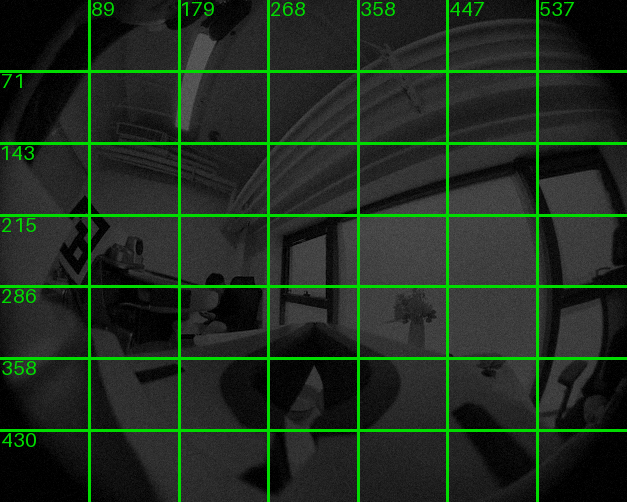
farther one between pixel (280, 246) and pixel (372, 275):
pixel (280, 246)
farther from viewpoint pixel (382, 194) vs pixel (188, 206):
pixel (188, 206)
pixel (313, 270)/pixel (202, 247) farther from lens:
pixel (202, 247)
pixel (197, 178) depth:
2.08 meters
